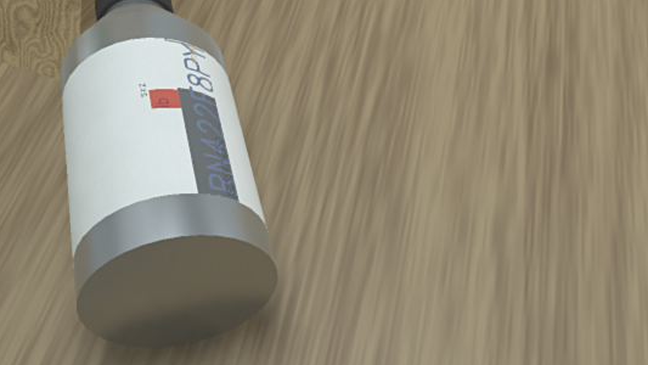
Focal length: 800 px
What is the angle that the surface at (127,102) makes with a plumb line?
About 83°
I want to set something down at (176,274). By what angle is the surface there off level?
About 90°
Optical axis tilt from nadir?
About 38°
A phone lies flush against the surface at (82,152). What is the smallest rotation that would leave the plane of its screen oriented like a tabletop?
About 44°
